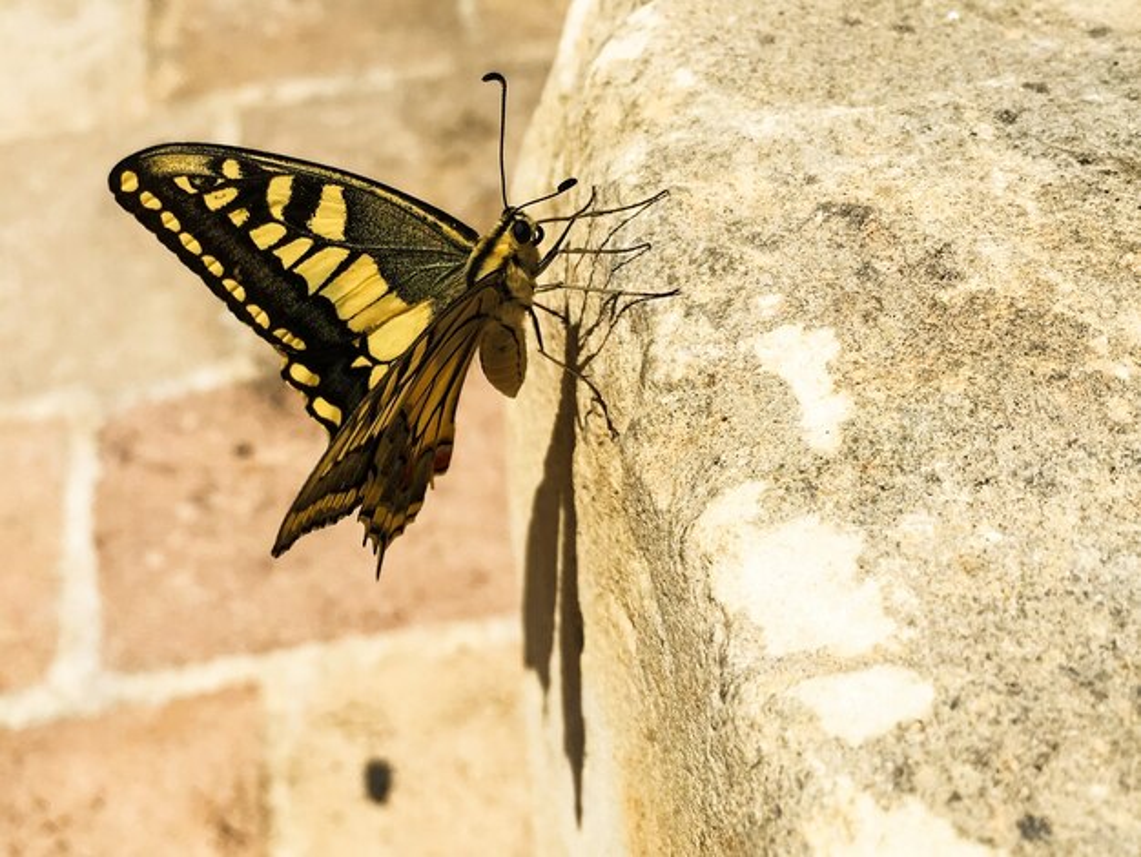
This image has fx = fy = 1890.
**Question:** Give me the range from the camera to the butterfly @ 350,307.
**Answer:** The estimated depth of the butterfly @ 350,307 from the camera is 0.209 m.

